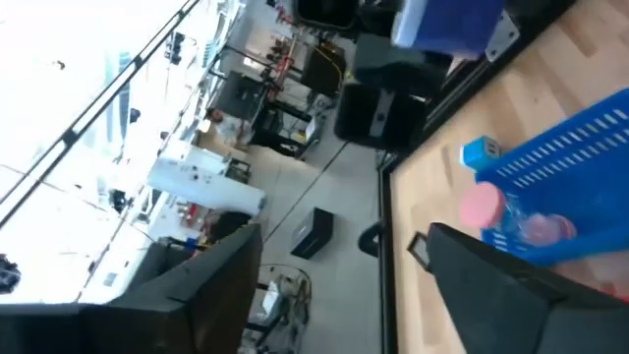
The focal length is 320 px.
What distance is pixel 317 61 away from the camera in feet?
14.42

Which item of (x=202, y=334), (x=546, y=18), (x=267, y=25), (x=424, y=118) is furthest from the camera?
(x=267, y=25)

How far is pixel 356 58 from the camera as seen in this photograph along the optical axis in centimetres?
19.1

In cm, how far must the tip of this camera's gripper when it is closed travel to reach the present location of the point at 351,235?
257.5

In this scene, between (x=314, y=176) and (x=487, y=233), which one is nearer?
(x=487, y=233)

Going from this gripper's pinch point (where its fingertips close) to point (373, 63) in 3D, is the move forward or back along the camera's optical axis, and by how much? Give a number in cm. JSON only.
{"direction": "forward", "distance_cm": 7.4}

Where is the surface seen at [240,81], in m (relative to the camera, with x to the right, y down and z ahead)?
(-0.987, -1.265, 4.068)

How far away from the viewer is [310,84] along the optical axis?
4.33 m

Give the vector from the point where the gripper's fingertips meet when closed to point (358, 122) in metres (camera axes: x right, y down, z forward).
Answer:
(0.019, -0.059, 0.114)

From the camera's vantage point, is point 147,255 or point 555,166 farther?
point 147,255

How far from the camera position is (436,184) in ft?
1.68

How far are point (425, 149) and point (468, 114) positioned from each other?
0.325 ft

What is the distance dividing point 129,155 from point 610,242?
4.81m

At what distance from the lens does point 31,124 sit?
2995mm

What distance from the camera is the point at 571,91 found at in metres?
0.35

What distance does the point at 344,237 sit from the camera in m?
2.74

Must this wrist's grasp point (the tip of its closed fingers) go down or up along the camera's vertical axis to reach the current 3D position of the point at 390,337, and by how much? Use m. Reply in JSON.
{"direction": "down", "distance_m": 0.211}

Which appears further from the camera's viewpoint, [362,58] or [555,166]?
[555,166]

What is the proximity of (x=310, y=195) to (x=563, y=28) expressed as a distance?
3.69 meters

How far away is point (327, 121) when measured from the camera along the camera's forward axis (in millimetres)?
4484

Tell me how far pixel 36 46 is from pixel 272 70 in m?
2.60

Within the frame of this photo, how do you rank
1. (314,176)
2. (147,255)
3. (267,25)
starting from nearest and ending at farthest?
(147,255), (314,176), (267,25)

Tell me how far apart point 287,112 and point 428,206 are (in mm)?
4252

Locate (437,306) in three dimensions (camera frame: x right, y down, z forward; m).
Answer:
(0.158, 0.166, 0.415)

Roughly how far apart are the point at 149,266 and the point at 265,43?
10.888ft

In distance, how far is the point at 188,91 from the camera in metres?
4.37

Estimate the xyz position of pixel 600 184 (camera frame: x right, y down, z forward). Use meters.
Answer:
(0.259, 0.004, 0.289)
